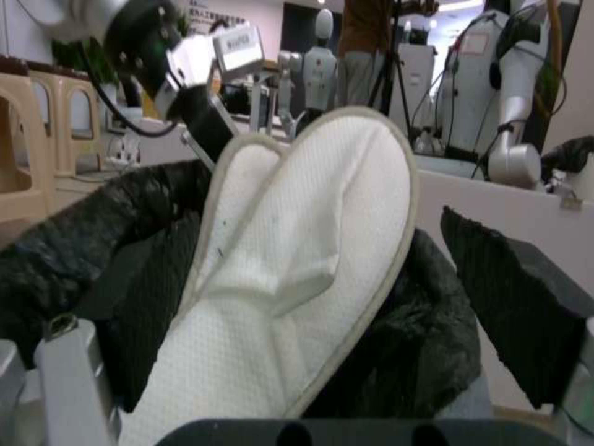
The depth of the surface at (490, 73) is 1.062m.
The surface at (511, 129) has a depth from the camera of 0.910m.
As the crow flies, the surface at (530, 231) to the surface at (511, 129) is 0.392m.
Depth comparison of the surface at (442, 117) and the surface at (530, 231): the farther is the surface at (442, 117).
